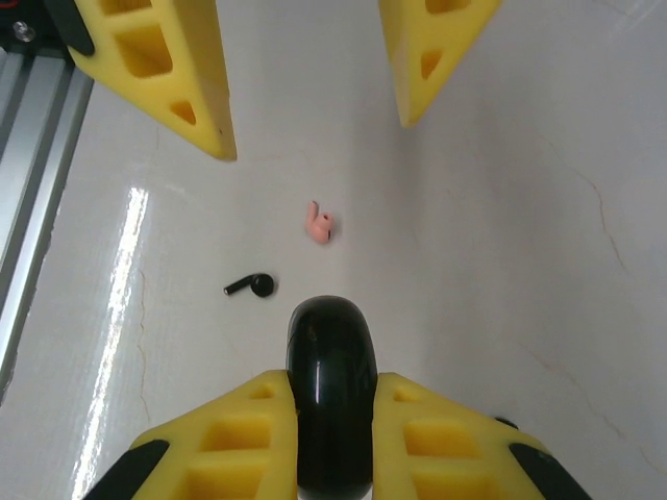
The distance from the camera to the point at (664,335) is 0.31 metres.
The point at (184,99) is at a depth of 0.09 metres.
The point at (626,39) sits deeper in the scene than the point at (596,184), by 0.06 metres.
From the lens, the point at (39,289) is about 0.26 metres away.
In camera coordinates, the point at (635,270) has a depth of 0.32 metres.
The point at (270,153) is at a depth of 0.31 metres.
